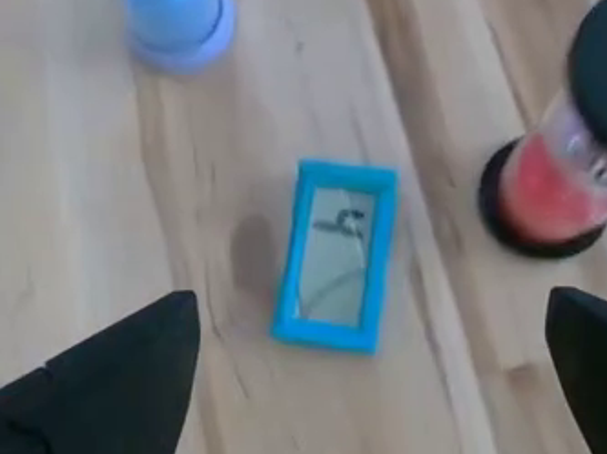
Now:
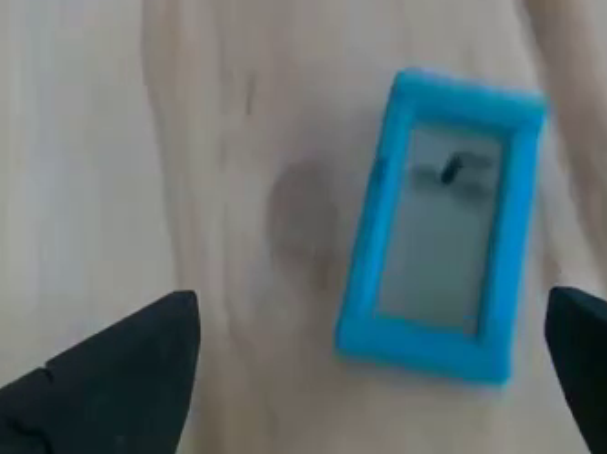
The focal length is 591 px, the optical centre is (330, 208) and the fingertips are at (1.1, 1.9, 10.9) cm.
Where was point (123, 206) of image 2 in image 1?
[139, 256]
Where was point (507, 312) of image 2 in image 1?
[376, 308]
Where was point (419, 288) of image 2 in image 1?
[322, 298]
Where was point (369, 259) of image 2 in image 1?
[291, 282]
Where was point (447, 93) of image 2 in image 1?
[334, 172]
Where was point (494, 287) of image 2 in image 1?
[369, 293]
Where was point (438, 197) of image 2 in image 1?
[332, 240]
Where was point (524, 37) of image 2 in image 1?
[395, 115]
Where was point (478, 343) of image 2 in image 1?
[360, 329]
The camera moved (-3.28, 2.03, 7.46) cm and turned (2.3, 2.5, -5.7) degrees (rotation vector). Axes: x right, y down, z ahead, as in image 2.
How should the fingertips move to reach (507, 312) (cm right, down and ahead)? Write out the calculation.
In image 1: (376, 308)
Lens distortion: small
Corrected for the turn = (376, 308) rotated by (-2.3, -2.5, 5.7) degrees = (339, 335)
Disparity in x = 339 - 507 = -168 px
Pixels from centre = 339 - 330 = 9 px
Depth = (focal length * move right - pixels from centre * move ahead) / disparity = (591 * (-3.28) - 9 * 7.46) / (-168) = (-1938.48 - 67.14) / (-168) = -2005.62 / (-168) = 11.9 cm
Right of the camera = (x - centre x) * depth / focal length = (507 - 330) * 11.9 / 591 = 3.6 cm
Down from the camera = (y - centre y) * depth / focal length = (312 - 208) * 11.9 / 591 = 2.1 cm
From the fingertips = (right, down, depth) - fingertips = (3.6, 2.1, 11.9) - (1.1, 1.9, 10.9) = (2.5, 0.2, 1.0) cm
If I closed now, would that point be between the fingertips? maybe
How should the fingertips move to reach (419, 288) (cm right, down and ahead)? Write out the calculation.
In image 1: (322, 298)
Lens distortion: small
Corrected for the turn = (322, 298) rotated by (-2.3, -2.5, 5.7) degrees = (286, 320)
Disparity in x = 286 - 419 = -133 px
Pixels from centre = 286 - 330 = -44 px
Depth = (focal length * move right - pixels from centre * move ahead) / disparity = (591 * (-3.28) - (-44) * 7.46) / (-133) = (-1938.48 - (-328.24)) / (-133) = -1610.24 / (-133) = 12.1 cm
Right of the camera = (x - centre x) * depth / focal length = (419 - 330) * 12.1 / 591 = 1.8 cm
Down from the camera = (y - centre y) * depth / focal length = (288 - 208) * 12.1 / 591 = 1.6 cm
From the fingertips = (right, down, depth) - fingertips = (1.8, 1.6, 12.1) - (1.1, 1.9, 10.9) = (0.7, -0.3, 1.2) cm
If I closed now, would that point be between the fingertips? maybe
